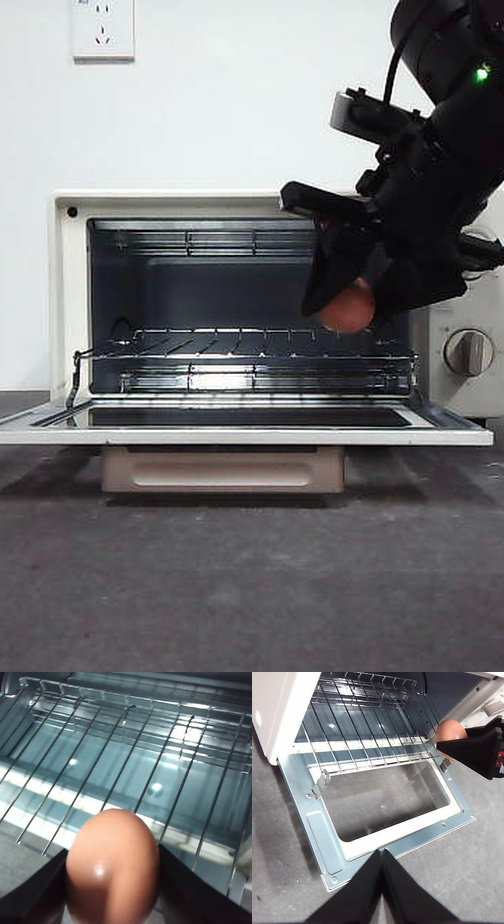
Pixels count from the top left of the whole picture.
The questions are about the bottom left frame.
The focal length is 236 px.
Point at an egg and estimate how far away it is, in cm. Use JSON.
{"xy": [112, 863], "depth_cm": 8.6}
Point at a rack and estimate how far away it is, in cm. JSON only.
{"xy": [112, 761], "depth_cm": 26.3}
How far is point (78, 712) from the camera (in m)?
0.29
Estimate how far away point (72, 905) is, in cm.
9.1
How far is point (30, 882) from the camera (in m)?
0.09
